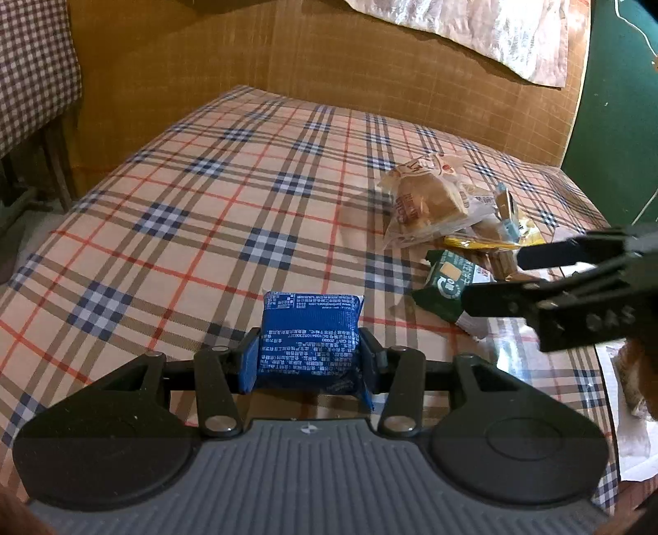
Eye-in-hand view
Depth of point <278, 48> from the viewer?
64.3 cm
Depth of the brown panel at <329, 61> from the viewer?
65.1 cm
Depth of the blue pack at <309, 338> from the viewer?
13.4 cm
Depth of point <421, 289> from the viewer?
21.3 cm
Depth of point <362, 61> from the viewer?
63.7 cm
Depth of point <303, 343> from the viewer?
13.3 cm
